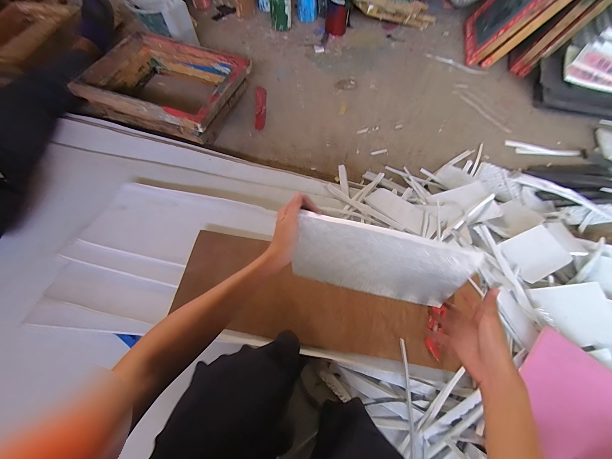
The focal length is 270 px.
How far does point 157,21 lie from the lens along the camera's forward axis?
1.237 metres

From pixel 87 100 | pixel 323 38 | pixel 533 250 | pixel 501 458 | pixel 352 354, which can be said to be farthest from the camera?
pixel 323 38

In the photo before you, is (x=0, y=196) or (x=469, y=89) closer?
(x=0, y=196)

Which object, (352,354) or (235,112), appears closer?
(352,354)

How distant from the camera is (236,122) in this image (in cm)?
104.5

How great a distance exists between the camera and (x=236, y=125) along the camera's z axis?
1038mm

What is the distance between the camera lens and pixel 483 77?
1186 mm

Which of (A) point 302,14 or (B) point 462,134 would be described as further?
(A) point 302,14

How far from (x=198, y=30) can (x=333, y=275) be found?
155.2cm

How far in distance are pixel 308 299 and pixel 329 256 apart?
20.1 cm

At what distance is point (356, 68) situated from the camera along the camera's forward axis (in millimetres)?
1230

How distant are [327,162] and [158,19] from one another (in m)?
1.069

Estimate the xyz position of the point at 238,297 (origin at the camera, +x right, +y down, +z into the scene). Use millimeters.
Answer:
(-94, 95, 377)

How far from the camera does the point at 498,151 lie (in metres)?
0.988

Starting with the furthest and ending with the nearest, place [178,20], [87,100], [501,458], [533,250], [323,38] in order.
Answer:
[323,38] > [178,20] > [87,100] > [533,250] > [501,458]

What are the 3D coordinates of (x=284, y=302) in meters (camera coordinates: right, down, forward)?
(-0.050, 0.164, 0.610)

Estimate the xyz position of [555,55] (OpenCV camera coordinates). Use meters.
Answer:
(0.988, -0.689, 1.071)

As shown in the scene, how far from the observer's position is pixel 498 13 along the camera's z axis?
3.757 ft

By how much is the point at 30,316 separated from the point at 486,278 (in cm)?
106.8

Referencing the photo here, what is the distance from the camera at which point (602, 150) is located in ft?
3.161

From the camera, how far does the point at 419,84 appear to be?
115.0 centimetres

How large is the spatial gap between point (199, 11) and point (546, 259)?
1.881m

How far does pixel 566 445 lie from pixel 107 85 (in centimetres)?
160.2
